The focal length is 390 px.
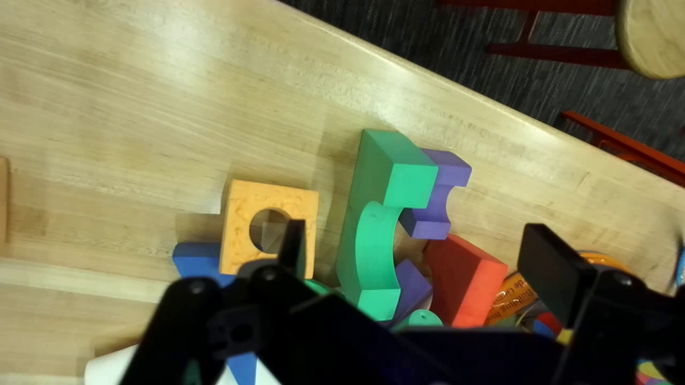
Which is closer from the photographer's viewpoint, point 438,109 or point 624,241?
point 438,109

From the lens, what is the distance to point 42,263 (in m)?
0.33

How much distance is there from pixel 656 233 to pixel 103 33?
2.103 feet

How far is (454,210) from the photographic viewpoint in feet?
1.36

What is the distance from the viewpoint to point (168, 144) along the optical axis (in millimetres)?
313

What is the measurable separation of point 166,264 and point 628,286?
1.147 ft

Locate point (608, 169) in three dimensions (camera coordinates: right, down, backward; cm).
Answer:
(29.8, -2.6, -44.1)

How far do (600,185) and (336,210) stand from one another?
31.1 cm

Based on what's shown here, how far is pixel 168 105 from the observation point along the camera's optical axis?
0.984ft

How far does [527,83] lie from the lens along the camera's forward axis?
144.1cm

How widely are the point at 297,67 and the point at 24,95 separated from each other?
0.19 m

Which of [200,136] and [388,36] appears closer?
[200,136]

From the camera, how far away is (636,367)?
0.250 feet

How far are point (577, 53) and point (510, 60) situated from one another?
0.43m

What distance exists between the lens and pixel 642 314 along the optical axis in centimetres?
9.4

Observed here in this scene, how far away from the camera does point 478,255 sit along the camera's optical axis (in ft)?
1.17

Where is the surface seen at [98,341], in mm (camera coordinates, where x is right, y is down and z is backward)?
(-237, 144, -380)

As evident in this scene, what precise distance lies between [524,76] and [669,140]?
33.98 inches

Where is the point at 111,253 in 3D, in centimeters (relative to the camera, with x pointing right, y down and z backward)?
(-20.2, 5.3, -34.3)

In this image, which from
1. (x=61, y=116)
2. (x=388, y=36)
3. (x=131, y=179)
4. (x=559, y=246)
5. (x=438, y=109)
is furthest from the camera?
(x=388, y=36)

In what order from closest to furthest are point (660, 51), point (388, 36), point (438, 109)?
point (438, 109)
point (660, 51)
point (388, 36)

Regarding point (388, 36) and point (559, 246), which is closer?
point (559, 246)

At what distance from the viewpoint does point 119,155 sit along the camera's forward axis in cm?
30.7
